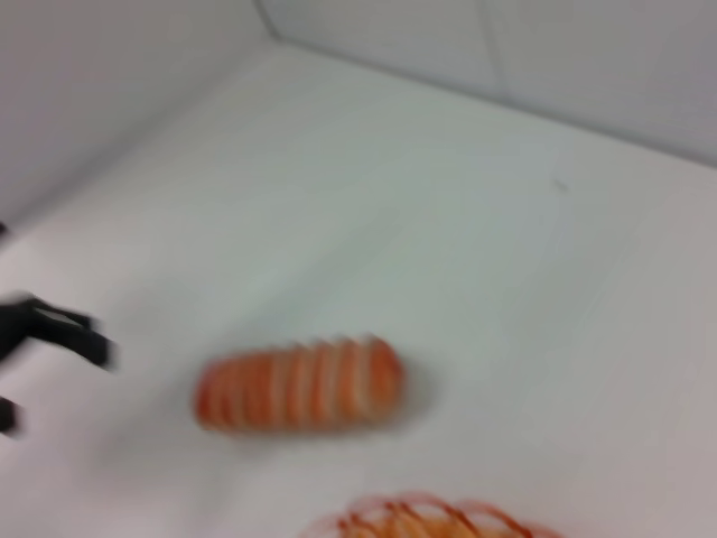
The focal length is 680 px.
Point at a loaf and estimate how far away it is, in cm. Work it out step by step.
Pixel: (300, 385)
Endpoints: (195, 398), (406, 378)
Size in the image = sqrt((406 - 195)**2 + (398 - 378)**2) = 212 px
True size ~ 13.4 cm
Depth = focal length * true size / size in the image = 680 * 13.4 / 212 = 43.0 cm
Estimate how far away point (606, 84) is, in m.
0.465
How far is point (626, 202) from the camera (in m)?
0.445
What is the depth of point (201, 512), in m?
0.416
